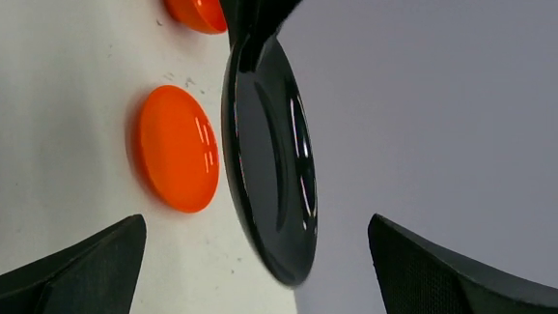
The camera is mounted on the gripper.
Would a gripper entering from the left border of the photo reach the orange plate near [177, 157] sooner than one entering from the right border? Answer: yes
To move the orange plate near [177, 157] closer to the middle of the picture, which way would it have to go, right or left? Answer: right
